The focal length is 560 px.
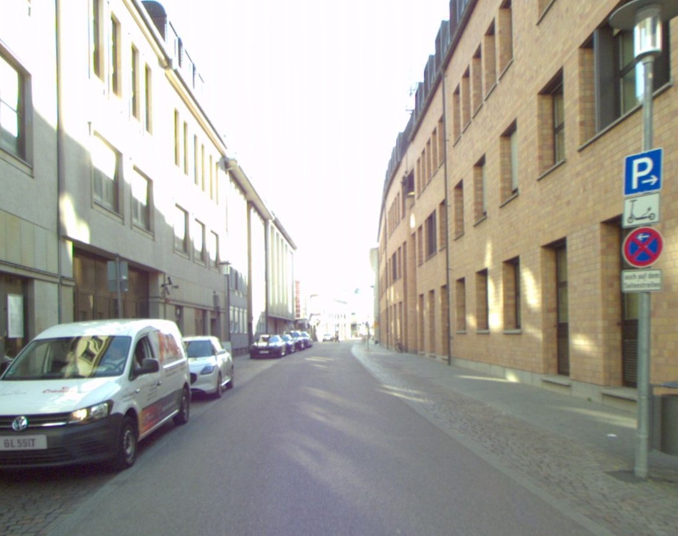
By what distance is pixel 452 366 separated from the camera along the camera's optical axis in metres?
23.5

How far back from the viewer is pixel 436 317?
2695cm

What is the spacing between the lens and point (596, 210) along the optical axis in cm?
1129

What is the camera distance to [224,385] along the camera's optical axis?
535 inches

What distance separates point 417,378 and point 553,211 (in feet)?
28.5

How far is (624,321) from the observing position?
10.7 metres

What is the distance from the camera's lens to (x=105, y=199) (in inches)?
614

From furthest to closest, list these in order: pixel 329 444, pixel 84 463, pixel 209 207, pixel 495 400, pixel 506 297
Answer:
pixel 209 207 → pixel 506 297 → pixel 495 400 → pixel 329 444 → pixel 84 463

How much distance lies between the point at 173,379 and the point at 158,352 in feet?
1.82

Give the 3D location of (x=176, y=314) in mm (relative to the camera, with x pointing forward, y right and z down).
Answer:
(22601, -6765, 1962)

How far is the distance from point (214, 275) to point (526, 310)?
18687 mm

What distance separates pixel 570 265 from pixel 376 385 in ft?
23.4

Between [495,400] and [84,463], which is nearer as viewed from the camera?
[84,463]

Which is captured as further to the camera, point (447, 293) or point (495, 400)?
point (447, 293)

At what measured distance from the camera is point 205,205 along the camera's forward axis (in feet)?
92.7

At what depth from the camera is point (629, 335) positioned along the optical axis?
421 inches

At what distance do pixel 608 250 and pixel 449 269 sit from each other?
13.1 m

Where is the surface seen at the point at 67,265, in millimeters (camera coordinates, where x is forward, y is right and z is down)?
(13286, -6622, -24)

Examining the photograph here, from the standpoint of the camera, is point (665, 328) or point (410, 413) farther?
point (410, 413)

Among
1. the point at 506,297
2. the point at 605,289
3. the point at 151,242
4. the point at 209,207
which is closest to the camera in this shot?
the point at 605,289

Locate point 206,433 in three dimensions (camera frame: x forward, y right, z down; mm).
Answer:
(8744, -2186, 2706)

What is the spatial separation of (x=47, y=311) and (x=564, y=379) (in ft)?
40.0

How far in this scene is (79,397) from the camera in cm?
599
